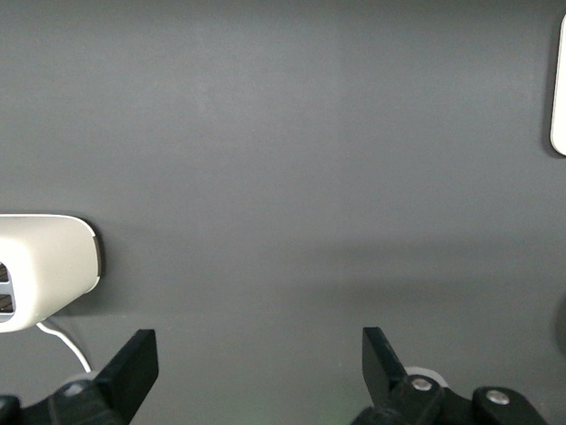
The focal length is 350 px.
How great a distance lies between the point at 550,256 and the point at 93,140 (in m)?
0.764

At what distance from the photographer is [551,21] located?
20.10 inches

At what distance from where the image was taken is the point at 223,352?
62.0cm

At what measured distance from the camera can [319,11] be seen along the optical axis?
20.40 inches

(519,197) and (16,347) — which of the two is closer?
(519,197)

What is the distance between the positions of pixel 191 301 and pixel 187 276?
46 millimetres

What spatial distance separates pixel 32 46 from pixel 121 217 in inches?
11.42

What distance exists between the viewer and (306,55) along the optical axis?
1.738ft

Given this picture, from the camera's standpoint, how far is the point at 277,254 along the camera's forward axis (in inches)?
23.04

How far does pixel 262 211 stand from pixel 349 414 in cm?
40.6

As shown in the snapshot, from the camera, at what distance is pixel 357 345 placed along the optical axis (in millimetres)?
610

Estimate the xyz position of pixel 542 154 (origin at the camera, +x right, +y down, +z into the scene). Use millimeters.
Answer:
(403, -90, 544)

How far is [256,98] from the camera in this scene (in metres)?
0.543

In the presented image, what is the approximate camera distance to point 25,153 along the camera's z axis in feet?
1.865

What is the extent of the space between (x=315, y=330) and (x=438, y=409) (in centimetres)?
53.3

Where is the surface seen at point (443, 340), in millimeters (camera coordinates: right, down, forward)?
(278, 222, 603)

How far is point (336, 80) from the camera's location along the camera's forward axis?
534 millimetres

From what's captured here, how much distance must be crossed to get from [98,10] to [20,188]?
1.022 ft

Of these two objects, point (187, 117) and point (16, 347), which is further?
point (16, 347)

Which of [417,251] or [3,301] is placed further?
[417,251]

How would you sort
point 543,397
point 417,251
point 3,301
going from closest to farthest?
point 3,301
point 417,251
point 543,397

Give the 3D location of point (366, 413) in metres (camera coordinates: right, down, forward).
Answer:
(0.021, 0.050, 0.086)

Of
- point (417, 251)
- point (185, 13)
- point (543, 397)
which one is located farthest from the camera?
point (543, 397)
